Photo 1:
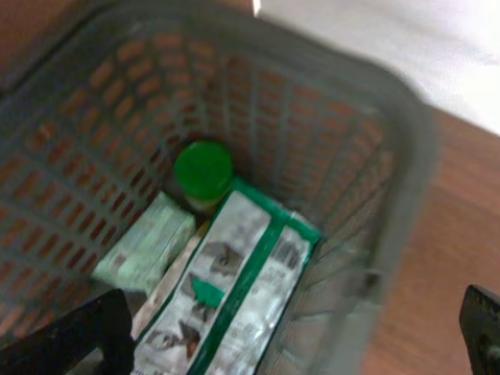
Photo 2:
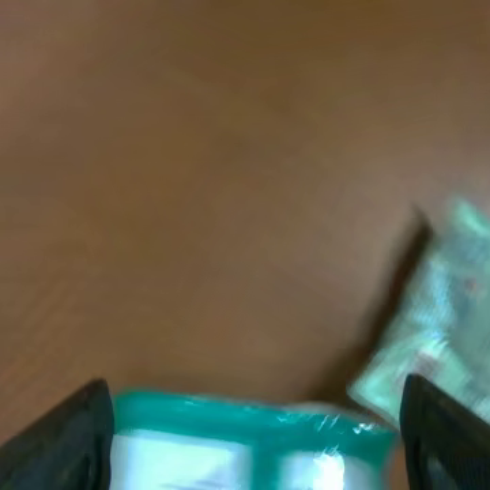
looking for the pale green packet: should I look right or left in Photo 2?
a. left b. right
b
